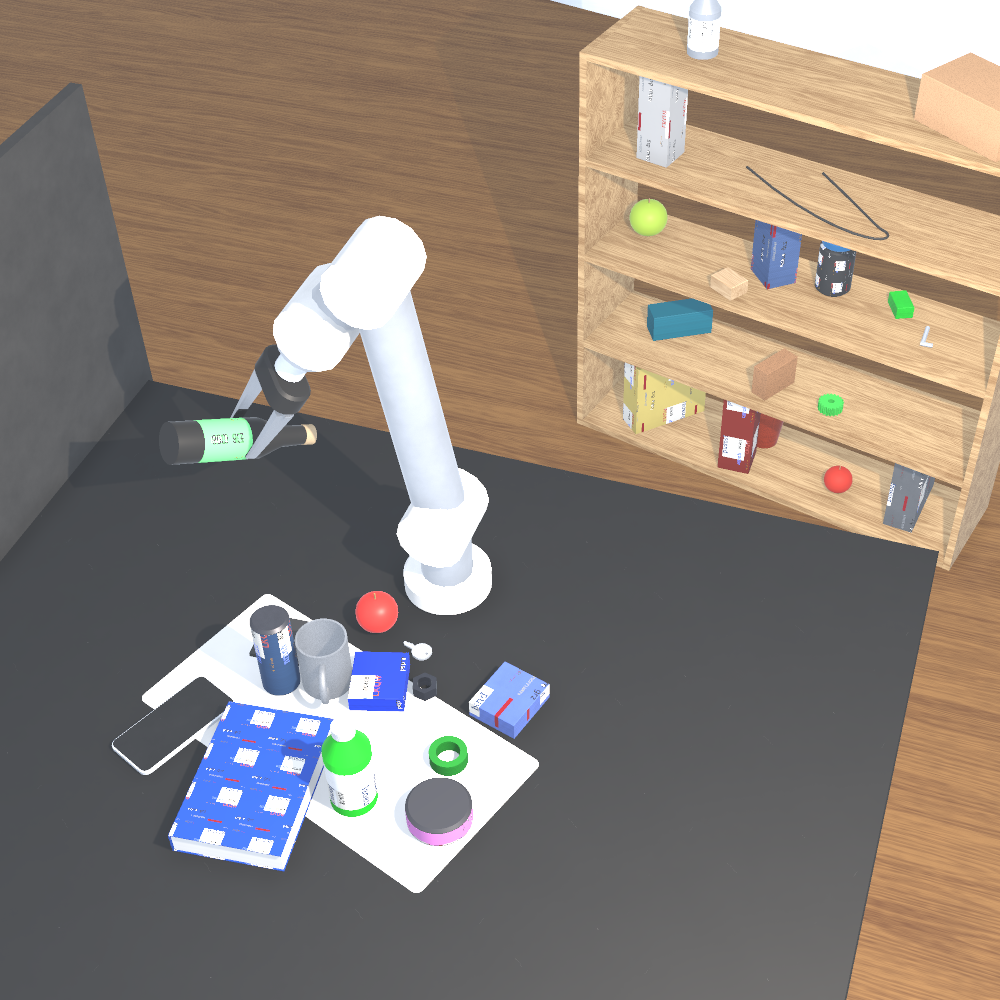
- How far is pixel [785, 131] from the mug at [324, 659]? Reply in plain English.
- A straight line from pixel [785, 131] to the mug at [324, 659] would be 2.9 meters long.
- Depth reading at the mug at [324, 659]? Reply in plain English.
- The mug at [324, 659] sits 2.0 meters from the camera.
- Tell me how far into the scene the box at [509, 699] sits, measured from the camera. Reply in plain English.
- Seen from the camera, the box at [509, 699] lies at a depth of 2.0 meters.
